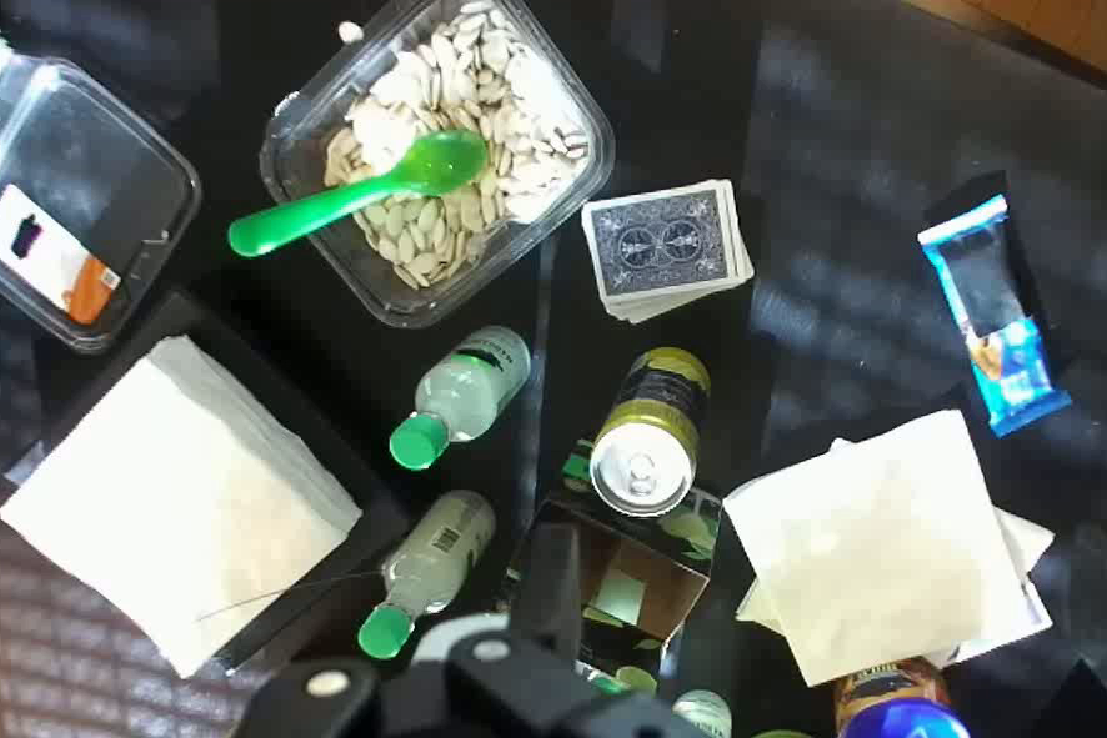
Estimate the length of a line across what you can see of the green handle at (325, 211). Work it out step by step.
Real size ≈ 9.8 cm
Edge pixels: (229, 243), (397, 189)
Size in pixels = √((397 − 229)² + (243 − 189)²) = 176 px
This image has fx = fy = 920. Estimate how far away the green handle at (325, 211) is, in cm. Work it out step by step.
Depth = focal length × real size / size in pixels = 920 × 9.8 / 176 = 51.2 cm
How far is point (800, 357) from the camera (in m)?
0.614
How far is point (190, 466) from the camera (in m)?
0.604
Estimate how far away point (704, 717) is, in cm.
68.9
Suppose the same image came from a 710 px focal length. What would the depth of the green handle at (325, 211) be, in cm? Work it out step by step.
Depth = focal length × real size / size in pixels = 710 × 9.8 / 176 = 39.5 cm
